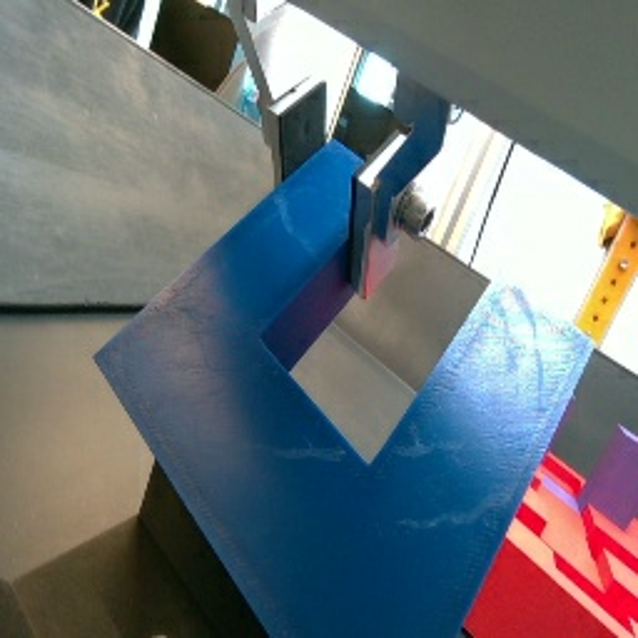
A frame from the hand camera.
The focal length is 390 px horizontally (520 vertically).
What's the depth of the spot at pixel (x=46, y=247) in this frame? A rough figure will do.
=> The depth is 26 cm.
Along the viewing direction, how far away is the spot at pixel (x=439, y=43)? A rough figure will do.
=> I'd estimate 7 cm.
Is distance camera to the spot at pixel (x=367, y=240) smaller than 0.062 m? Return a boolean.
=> False
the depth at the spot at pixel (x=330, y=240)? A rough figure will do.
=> Somewhere near 12 cm.
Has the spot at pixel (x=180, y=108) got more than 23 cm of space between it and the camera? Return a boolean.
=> True
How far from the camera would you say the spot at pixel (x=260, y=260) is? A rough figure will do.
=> Roughly 12 cm.
